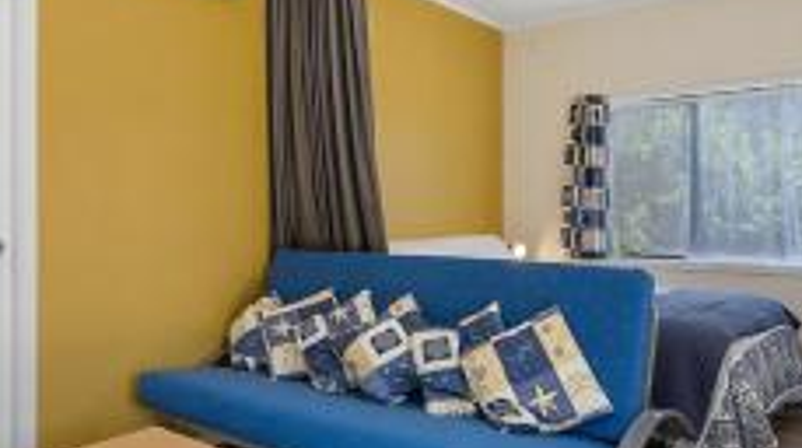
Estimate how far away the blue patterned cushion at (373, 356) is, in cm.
254.0
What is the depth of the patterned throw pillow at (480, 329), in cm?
249.2
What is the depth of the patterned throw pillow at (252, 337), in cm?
303.1
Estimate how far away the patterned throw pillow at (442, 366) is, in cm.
241.0
